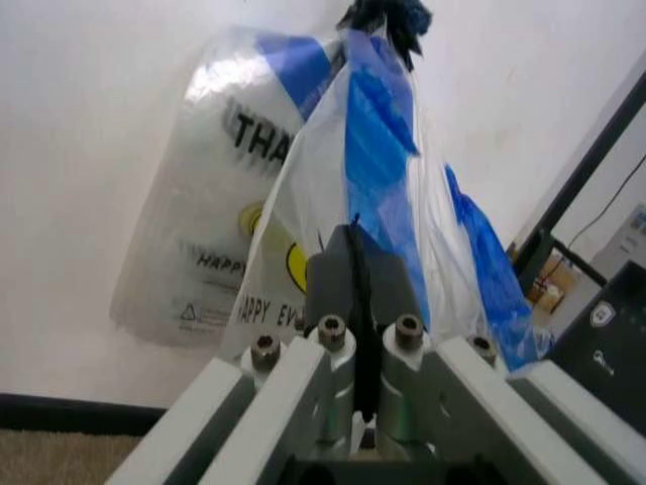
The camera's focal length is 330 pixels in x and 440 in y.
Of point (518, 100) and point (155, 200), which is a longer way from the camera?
point (518, 100)
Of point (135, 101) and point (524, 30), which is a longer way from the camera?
point (524, 30)
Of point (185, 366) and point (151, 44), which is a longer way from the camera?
point (185, 366)
